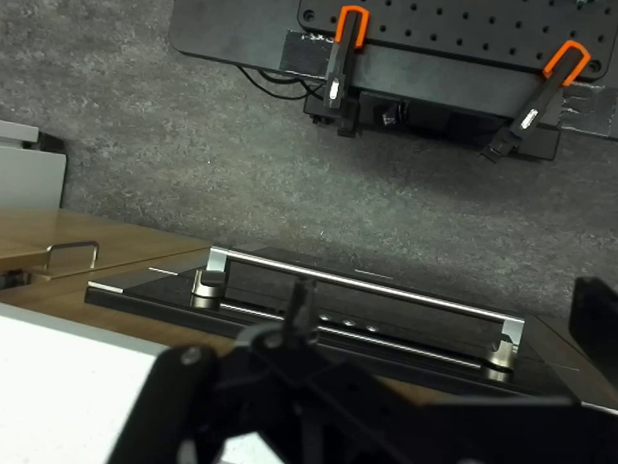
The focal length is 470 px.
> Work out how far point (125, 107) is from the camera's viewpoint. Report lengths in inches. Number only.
56.4
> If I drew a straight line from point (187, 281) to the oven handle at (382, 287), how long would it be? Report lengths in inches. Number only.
10.6
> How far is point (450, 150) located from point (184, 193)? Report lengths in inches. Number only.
30.0
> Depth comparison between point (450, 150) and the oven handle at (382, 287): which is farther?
point (450, 150)
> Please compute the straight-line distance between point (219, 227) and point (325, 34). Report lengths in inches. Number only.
37.3
